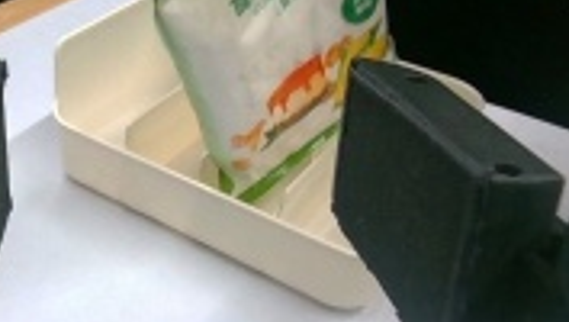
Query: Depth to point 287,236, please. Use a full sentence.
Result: The z-distance from the camera to point 287,236 is 37.8cm.
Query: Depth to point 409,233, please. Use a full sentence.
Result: The z-distance from the camera to point 409,233 is 9.8cm.
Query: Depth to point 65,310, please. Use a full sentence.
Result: The z-distance from the camera to point 65,310 is 36.2cm.
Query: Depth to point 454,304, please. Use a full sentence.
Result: The z-distance from the camera to point 454,304 is 9.0cm.
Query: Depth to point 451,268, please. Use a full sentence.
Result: The z-distance from the camera to point 451,268 is 8.9cm.
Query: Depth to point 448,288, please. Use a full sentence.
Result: The z-distance from the camera to point 448,288 is 9.0cm.
